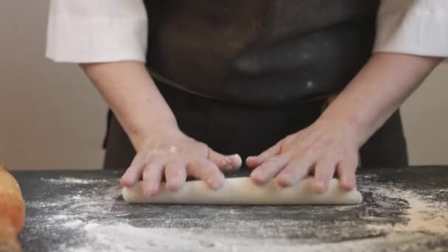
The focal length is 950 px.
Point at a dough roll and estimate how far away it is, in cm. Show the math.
Pixel: (246, 194)
Edges: (122, 194), (361, 197)
Size in the image = sqrt((361 - 122)^2 + (197 - 194)^2) = 239 px
Physical size: about 36.0 cm
Depth = focal length * physical size / size in the image = 950 * 36.0 / 239 = 143.1 cm
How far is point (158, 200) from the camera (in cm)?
144.9
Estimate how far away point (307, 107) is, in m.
1.73
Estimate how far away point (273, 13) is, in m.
1.61
